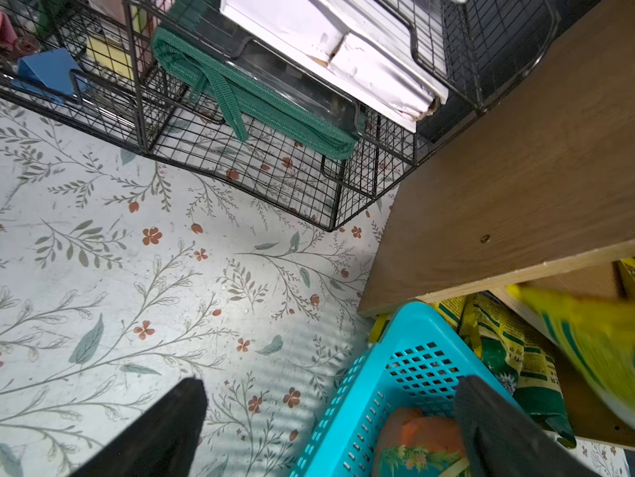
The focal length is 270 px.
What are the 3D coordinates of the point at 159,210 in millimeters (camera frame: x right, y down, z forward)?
(-156, -26, 270)

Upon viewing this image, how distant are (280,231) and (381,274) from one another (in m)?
0.131

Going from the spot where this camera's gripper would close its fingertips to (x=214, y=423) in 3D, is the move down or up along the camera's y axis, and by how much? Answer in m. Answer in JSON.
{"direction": "down", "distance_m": 0.097}

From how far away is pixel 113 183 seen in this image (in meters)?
0.261

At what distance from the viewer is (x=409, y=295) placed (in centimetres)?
25.0

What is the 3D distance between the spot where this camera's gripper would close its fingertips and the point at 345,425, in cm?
9.2

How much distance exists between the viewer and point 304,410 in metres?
0.265

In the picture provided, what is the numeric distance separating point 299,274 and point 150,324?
0.148 meters

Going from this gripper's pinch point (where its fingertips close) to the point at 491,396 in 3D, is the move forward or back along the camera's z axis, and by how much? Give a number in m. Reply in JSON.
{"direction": "back", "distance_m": 0.017}

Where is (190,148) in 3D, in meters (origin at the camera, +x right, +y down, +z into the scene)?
(-0.141, -0.094, 0.304)

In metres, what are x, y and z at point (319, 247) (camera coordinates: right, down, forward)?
(0.003, 0.010, 0.334)

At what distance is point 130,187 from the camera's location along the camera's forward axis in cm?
26.6

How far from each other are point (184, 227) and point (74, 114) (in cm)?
14.1

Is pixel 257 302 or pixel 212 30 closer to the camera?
pixel 212 30

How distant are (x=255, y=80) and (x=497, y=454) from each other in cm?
25.1

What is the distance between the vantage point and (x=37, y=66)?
228 mm

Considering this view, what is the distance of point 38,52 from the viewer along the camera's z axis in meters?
0.248

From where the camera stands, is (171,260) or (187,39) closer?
(187,39)

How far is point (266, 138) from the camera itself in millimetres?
352

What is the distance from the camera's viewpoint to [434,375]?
0.265 metres

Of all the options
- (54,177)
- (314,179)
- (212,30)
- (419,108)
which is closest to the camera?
(212,30)

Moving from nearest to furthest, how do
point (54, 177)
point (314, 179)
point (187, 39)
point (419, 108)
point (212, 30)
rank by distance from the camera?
point (212, 30) < point (187, 39) < point (419, 108) < point (54, 177) < point (314, 179)

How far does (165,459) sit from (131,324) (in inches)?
7.48

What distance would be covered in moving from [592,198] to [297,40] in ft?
0.696

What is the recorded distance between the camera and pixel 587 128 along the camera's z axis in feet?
0.573

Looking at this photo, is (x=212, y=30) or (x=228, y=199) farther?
(x=228, y=199)

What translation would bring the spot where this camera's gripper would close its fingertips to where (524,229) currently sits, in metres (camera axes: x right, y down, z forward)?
(0.138, -0.056, 0.082)
